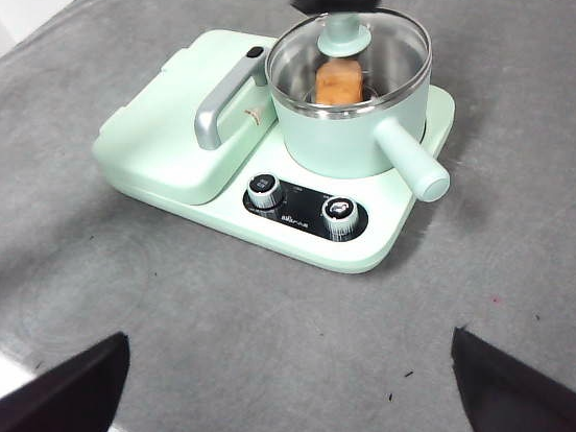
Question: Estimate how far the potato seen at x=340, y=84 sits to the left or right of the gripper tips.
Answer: Right 4.7 centimetres.

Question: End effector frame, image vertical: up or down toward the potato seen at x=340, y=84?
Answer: Up.

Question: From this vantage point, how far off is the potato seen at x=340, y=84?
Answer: 43.8 centimetres.

